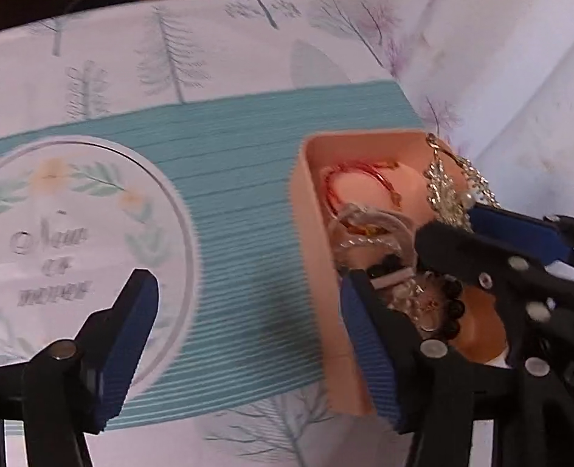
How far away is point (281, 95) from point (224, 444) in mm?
273

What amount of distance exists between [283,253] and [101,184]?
5.47 inches

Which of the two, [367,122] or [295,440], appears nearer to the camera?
[295,440]

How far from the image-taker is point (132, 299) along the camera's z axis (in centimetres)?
9.9

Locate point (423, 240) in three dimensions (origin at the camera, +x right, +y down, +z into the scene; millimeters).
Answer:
(54, 4, 143)

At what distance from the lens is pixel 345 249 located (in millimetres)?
259

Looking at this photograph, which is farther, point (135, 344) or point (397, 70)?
point (397, 70)

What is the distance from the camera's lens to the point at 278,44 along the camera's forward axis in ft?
1.10

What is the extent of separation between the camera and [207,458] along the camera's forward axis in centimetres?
19.5

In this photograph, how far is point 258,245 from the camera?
254mm

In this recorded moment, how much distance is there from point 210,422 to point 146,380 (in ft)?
0.15

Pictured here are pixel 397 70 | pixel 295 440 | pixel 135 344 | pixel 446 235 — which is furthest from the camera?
pixel 397 70

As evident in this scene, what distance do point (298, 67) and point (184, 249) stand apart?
20.4cm

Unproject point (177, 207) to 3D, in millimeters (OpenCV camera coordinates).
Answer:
(-76, -17, 250)

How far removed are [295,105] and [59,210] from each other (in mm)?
210

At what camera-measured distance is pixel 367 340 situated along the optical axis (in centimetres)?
9.6

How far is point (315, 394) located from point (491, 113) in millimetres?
377

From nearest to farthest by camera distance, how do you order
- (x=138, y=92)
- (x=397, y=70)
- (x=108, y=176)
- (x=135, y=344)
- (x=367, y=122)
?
(x=135, y=344), (x=108, y=176), (x=138, y=92), (x=367, y=122), (x=397, y=70)

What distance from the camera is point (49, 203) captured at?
228 mm

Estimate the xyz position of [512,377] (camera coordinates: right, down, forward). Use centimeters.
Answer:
(5.5, 3.7, 7.4)

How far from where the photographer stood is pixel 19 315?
196mm

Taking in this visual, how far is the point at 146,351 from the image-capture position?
21.1 centimetres

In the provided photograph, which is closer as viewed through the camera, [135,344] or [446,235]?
[135,344]
